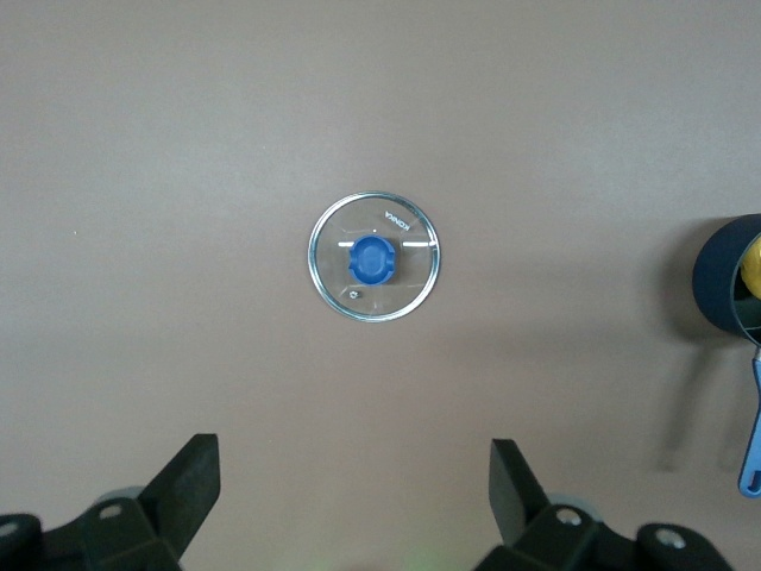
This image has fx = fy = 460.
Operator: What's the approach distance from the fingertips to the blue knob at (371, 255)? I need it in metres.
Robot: 0.399 meters.
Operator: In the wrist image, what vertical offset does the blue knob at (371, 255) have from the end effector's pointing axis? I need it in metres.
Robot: Up: 0.070 meters.
